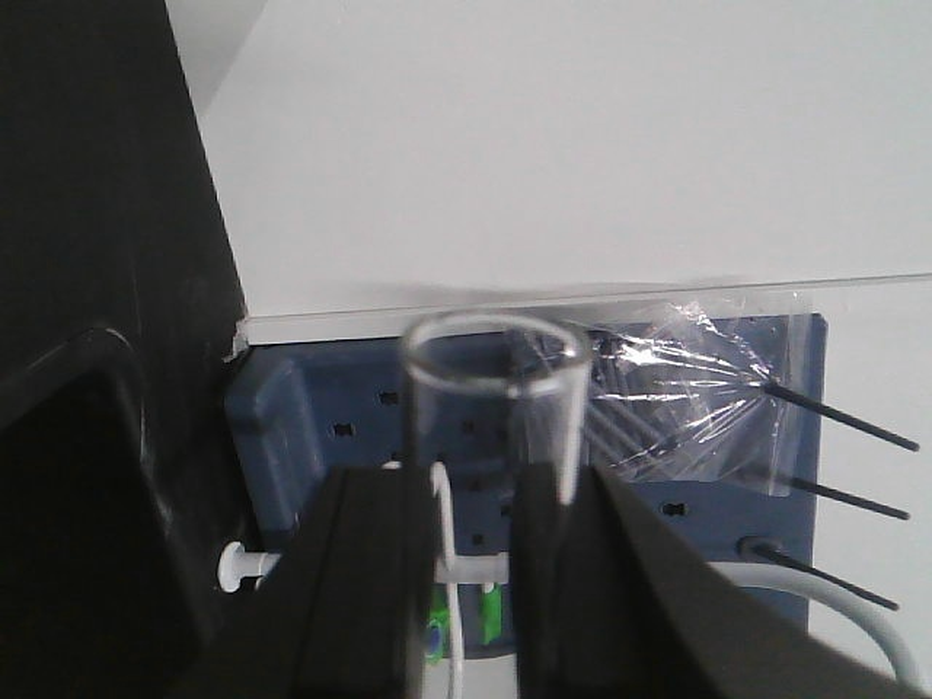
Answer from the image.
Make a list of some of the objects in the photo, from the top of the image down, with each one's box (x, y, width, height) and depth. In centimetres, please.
- clear plastic bag: [584, 301, 229, 194], 66.2 cm
- blue pegboard: [226, 316, 600, 341], 73.3 cm
- white tube: [556, 361, 34, 144], 10.9 cm
- black rod: [762, 382, 158, 69], 66.2 cm
- black rod: [785, 478, 125, 43], 73.0 cm
- black rod: [751, 543, 149, 67], 73.0 cm

